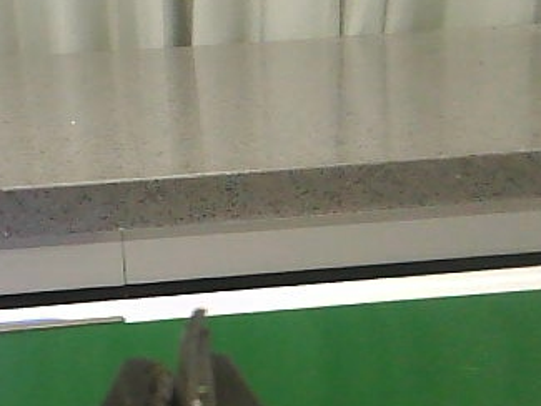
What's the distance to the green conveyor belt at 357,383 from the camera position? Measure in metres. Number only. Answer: 0.378
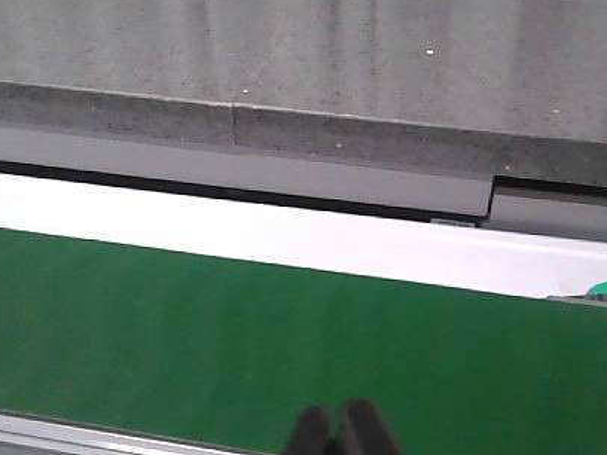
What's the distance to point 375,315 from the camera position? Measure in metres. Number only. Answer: 0.426
